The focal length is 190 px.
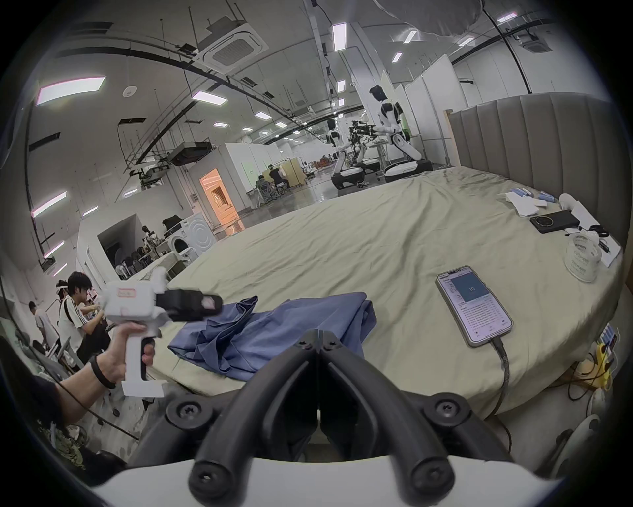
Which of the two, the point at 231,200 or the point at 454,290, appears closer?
the point at 454,290

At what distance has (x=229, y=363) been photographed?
0.261m

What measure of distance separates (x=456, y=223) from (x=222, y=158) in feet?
27.263

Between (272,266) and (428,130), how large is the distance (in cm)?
407.8

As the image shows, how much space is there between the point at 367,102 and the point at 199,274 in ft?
21.365

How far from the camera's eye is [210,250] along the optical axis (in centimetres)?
126.7

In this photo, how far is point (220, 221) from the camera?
755.0 centimetres

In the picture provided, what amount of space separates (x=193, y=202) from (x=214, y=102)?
4.774m

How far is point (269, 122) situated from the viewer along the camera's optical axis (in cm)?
714.9

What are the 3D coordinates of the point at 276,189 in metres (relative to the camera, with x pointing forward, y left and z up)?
(7.222, 1.623, 2.584)

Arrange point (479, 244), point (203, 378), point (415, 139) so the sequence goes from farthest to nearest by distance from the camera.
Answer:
point (415, 139)
point (479, 244)
point (203, 378)

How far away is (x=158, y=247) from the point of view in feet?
8.200

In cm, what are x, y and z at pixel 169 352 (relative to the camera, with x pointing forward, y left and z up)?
(34.5, 38.3, -25.7)

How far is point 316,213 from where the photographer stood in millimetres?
974

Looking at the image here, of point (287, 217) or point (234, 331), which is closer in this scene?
point (234, 331)

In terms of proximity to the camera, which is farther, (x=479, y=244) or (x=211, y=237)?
(x=211, y=237)

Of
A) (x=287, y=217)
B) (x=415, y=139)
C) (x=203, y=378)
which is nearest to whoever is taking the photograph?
(x=203, y=378)

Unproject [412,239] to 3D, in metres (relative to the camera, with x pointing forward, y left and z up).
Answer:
(0.419, -0.235, 0.036)

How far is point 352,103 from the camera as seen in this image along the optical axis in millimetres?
6639

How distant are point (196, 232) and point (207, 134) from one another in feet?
24.523

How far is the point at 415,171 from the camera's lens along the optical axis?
84.26 inches

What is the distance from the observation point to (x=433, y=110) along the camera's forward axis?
222.9 cm

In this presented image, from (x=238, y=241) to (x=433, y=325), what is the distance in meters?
1.083
